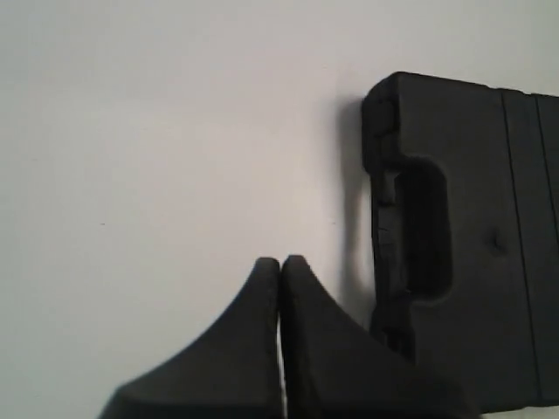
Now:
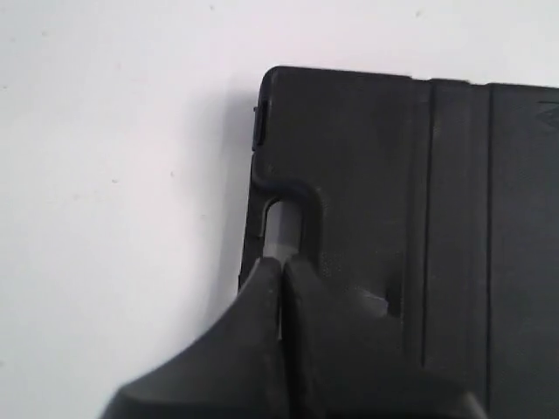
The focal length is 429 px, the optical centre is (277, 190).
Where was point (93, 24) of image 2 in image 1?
out of view
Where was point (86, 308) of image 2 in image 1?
out of view
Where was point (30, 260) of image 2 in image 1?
out of view
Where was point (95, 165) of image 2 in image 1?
out of view
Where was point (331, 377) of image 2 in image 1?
on the gripper
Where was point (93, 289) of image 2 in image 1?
out of view
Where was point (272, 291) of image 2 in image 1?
on the gripper
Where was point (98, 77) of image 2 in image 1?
out of view
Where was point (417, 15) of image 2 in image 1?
out of view
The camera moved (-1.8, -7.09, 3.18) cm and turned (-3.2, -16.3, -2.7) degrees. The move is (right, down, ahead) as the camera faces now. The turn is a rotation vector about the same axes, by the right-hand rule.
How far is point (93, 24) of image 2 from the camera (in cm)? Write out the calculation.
Same point in image 1: out of view, so can't triangulate
Depth by eye ≈ 36.1 cm
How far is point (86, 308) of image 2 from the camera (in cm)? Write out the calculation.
Same point in image 1: out of view, so can't triangulate
Depth by eye ≈ 32.2 cm
